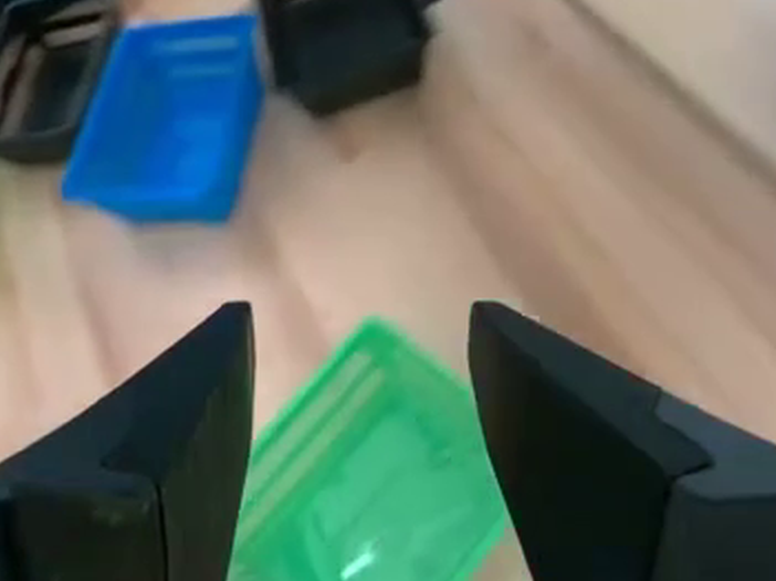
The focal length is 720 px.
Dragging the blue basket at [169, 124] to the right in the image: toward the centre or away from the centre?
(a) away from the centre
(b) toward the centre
b
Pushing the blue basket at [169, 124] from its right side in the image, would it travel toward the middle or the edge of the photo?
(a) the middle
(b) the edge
b
